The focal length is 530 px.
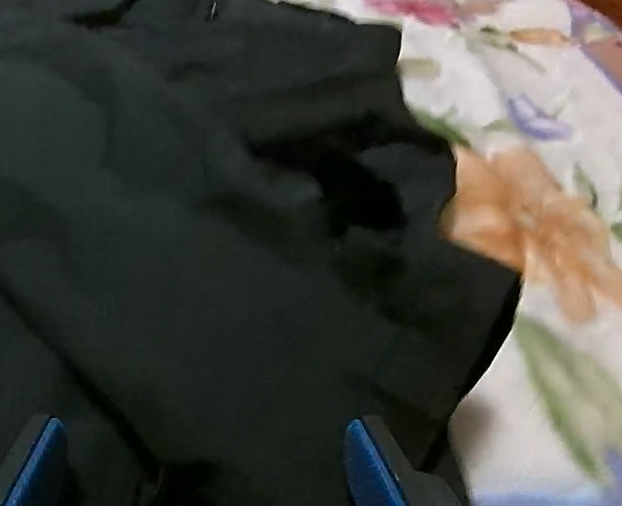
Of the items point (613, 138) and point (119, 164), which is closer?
point (119, 164)

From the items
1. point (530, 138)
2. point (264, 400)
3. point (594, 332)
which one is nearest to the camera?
point (264, 400)

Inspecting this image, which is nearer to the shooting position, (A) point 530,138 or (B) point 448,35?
(A) point 530,138

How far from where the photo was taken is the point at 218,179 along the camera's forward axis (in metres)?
0.177

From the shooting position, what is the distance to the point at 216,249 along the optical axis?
6.13 inches

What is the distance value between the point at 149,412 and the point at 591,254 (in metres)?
0.224

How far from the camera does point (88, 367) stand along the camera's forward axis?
0.127 metres

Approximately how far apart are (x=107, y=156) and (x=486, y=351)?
5.75 inches

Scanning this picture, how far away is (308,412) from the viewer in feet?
0.403

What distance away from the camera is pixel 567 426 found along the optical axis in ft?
0.507

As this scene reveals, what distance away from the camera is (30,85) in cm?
21.1

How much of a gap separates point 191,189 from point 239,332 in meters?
0.061

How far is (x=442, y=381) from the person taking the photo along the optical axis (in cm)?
12.4

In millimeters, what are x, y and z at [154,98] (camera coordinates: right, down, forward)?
(-62, -65, 208)

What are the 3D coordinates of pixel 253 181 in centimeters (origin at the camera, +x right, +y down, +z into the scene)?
(-1.9, -2.3, 17.6)

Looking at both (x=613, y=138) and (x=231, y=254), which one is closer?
(x=231, y=254)

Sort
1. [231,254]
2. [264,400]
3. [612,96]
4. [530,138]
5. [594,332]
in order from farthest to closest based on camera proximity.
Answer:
1. [612,96]
2. [530,138]
3. [594,332]
4. [231,254]
5. [264,400]

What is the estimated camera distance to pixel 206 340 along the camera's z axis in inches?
5.27

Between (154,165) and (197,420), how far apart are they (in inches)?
3.96

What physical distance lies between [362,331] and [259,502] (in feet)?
0.166

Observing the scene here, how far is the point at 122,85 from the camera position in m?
0.215

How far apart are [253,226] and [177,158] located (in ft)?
0.148

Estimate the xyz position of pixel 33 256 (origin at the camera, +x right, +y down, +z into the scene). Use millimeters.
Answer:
(-84, 1, 148)
